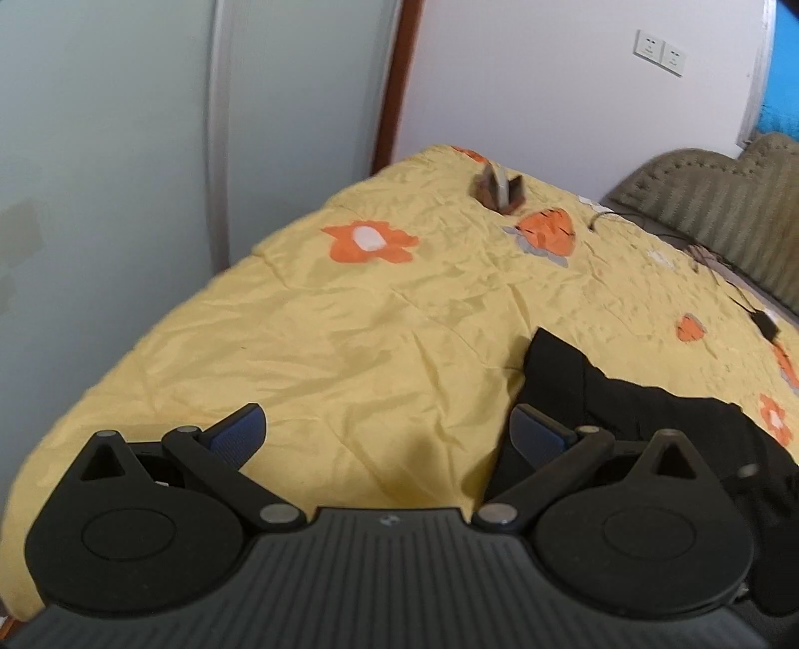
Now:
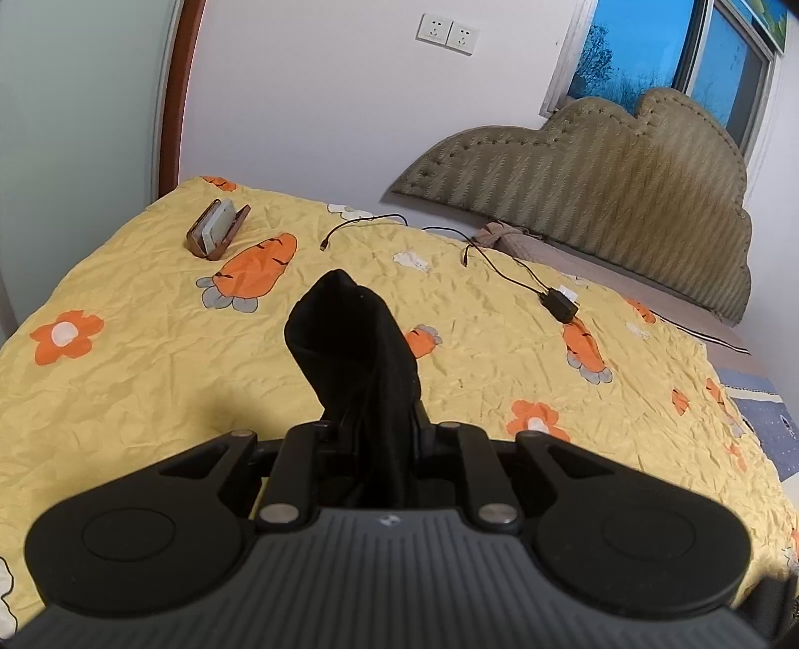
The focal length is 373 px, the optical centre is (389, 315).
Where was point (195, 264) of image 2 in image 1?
[490, 213]
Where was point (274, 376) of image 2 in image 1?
[607, 326]
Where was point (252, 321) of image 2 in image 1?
[569, 274]
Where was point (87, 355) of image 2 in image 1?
[409, 264]
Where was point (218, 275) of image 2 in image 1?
[518, 228]
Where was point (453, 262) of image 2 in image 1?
[688, 269]
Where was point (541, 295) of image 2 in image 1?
[750, 313]
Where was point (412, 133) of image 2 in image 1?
[631, 144]
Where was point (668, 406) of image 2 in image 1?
out of view
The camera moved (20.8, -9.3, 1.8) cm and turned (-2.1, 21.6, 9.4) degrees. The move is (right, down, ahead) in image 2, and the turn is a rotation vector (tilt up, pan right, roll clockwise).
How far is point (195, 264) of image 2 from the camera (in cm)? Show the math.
Same point in image 1: (490, 213)
Lens distortion: too large to triangulate
Depth by eye ≈ 48.3 cm
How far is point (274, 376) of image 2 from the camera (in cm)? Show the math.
Same point in image 1: (607, 326)
Lens distortion: too large to triangulate
Depth by eye ≈ 38.2 cm
